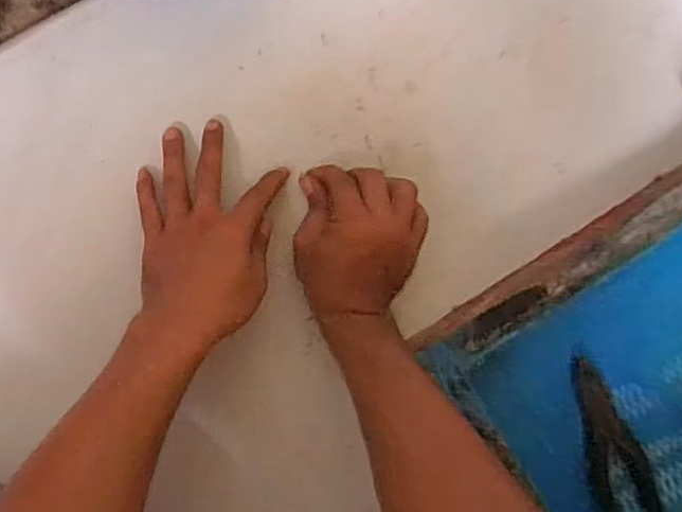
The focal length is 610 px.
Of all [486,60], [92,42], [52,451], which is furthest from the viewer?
[486,60]

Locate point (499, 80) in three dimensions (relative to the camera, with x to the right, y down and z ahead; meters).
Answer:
(0.140, -0.164, 0.588)

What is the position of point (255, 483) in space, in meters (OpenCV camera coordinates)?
(-0.073, 0.180, 0.522)

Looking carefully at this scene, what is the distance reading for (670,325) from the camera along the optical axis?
2.041 ft

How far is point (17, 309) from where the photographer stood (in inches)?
17.82

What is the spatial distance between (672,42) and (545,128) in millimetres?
159

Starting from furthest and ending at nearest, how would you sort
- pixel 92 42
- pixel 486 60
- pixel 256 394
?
pixel 486 60 → pixel 256 394 → pixel 92 42

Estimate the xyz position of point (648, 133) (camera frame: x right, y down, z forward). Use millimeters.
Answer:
(274, -120, 633)

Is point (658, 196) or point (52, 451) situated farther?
point (658, 196)

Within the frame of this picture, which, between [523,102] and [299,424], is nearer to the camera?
[299,424]

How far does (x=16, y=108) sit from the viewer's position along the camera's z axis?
0.449 metres

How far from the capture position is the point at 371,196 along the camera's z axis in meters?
0.500

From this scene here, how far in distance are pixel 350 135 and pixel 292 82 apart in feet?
0.225

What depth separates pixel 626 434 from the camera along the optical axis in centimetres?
61.7

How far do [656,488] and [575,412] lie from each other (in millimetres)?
90

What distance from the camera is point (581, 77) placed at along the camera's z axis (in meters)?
0.613

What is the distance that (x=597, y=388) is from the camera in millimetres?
609

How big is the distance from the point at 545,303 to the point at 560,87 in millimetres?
202

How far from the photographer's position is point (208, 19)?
49.4cm

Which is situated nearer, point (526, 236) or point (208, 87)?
point (208, 87)

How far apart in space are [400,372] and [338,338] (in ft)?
0.166

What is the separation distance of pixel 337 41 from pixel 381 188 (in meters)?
0.143

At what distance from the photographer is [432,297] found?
560 mm
